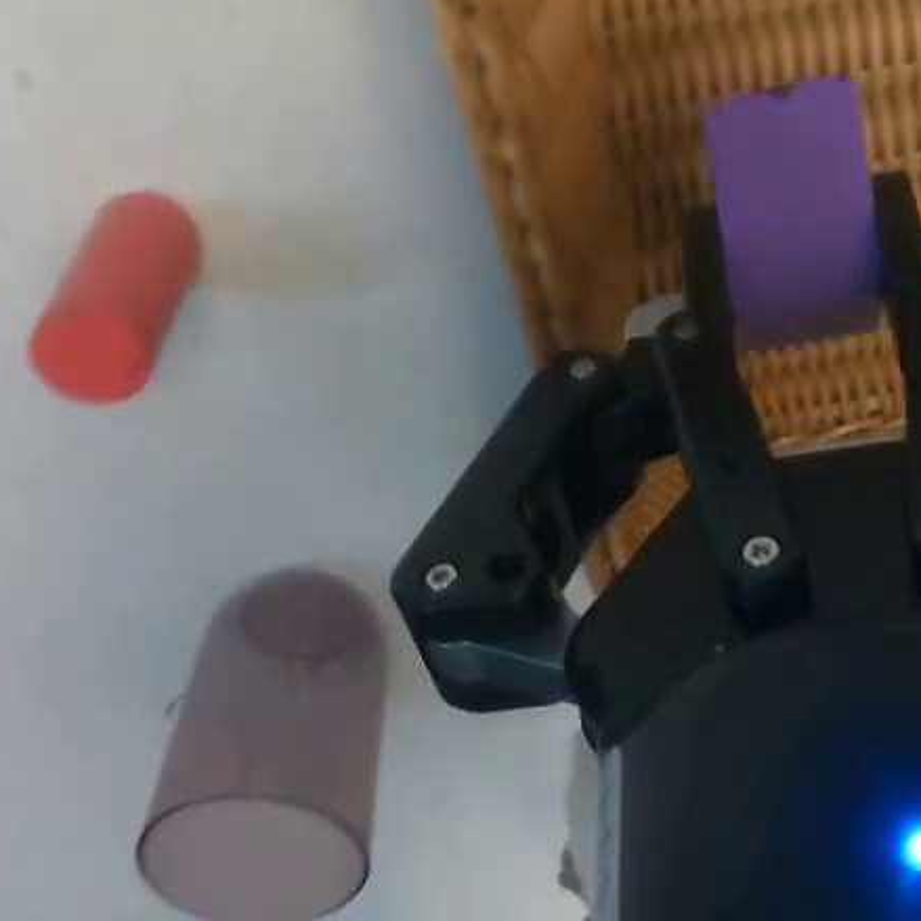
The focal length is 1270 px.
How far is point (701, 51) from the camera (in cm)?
33.0
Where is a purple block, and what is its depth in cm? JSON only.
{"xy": [794, 217], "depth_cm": 20.9}
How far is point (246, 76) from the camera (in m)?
0.342
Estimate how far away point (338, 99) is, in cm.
34.7
